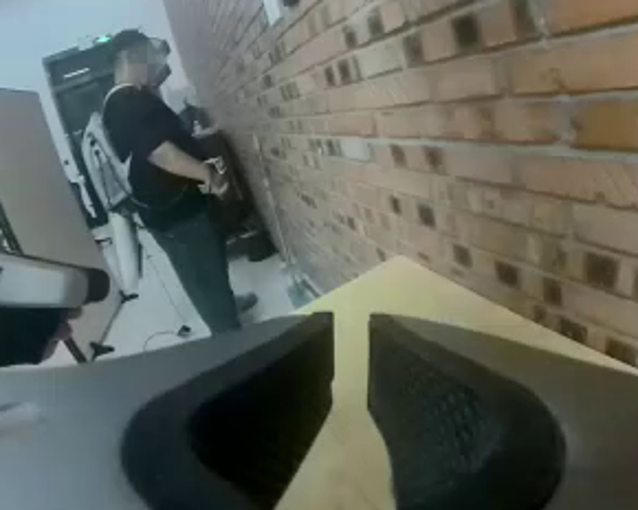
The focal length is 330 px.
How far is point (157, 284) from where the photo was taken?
2903 millimetres

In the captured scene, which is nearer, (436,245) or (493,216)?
(493,216)

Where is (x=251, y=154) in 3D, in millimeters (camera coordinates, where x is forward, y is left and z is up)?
(1983, 426, 603)

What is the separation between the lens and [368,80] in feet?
1.79

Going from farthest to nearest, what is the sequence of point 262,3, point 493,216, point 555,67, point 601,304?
1. point 262,3
2. point 493,216
3. point 601,304
4. point 555,67

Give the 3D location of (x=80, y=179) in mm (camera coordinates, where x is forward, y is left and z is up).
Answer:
(4976, 4063, 1045)

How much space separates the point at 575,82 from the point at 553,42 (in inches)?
1.82

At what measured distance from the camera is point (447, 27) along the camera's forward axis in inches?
13.08

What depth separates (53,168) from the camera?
220.3 cm

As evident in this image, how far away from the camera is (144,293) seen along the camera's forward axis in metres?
2.83

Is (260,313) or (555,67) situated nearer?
(555,67)

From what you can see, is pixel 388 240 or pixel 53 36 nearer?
pixel 388 240

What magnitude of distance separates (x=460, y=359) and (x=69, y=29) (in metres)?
6.14

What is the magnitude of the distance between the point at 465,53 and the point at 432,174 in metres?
0.22

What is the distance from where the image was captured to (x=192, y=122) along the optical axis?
3.34 meters

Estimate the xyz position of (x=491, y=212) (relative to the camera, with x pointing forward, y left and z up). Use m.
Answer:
(0.448, -0.251, 0.053)

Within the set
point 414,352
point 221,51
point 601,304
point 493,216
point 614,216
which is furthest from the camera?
point 221,51

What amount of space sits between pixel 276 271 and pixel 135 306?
122.7cm

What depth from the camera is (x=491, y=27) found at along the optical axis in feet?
0.92

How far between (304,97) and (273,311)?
151.7 centimetres

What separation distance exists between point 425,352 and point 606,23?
32.2cm

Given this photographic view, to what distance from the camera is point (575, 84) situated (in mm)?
240

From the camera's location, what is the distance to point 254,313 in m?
2.17
